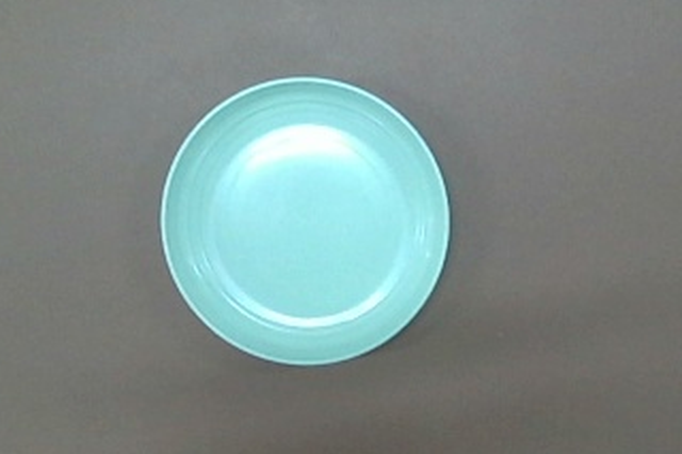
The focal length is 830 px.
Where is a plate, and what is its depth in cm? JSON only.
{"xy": [305, 209], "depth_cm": 58.6}
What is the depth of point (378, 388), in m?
0.61
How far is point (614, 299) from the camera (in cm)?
60.2
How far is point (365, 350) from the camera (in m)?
0.57
